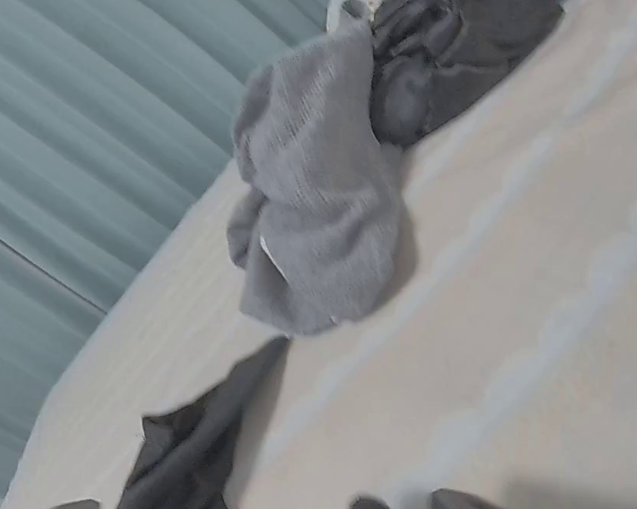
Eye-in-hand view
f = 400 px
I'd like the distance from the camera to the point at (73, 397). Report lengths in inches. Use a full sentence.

The depth of the point at (73, 397) is 29.1 inches.

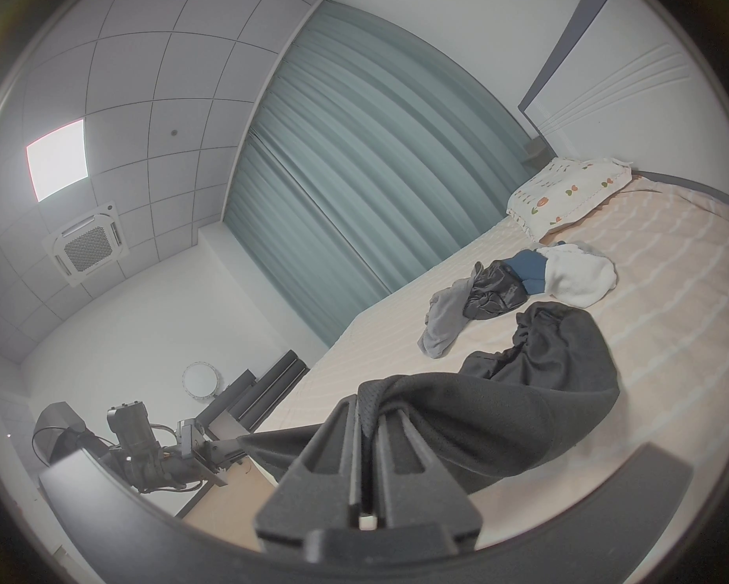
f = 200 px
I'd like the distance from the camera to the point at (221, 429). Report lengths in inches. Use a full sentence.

The depth of the point at (221, 429) is 72.3 inches.

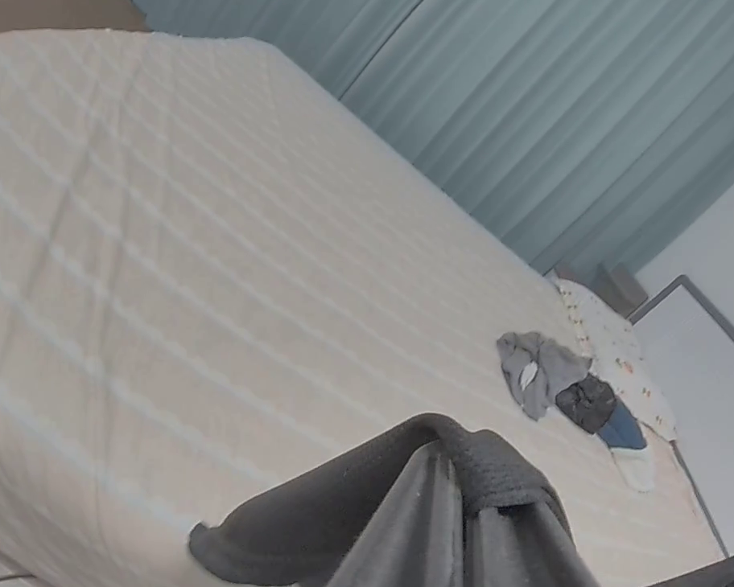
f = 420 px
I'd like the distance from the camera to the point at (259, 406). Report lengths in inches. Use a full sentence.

The depth of the point at (259, 406) is 18.2 inches.

